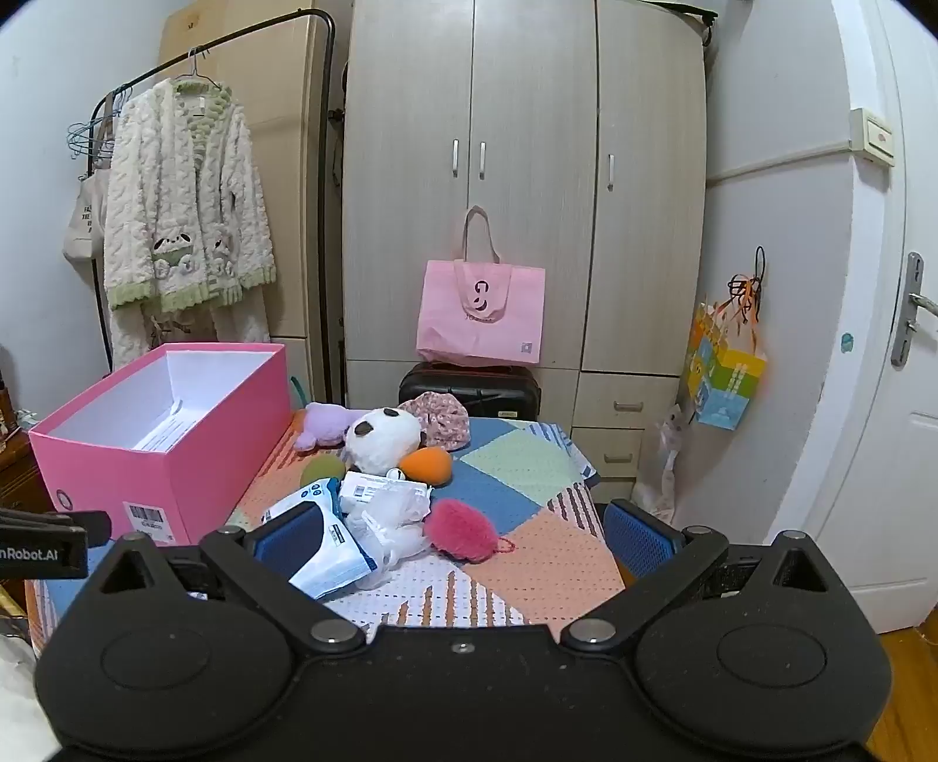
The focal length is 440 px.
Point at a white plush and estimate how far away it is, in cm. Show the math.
Pixel: (386, 435)
Edges: (351, 461), (412, 415)
Apparent span = √((412 − 351)² + (461 − 415)²) = 76 px
Real span ≈ 7.9 cm
Depth = focal length × real span / apparent span = 440 × 7.9 / 76 = 45.7 cm
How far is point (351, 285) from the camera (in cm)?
117.1
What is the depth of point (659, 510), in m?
1.25
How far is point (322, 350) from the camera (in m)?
1.43
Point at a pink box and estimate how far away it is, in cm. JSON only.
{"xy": [164, 480], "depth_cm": 27.2}
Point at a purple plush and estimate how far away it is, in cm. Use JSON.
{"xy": [327, 424], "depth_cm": 49.5}
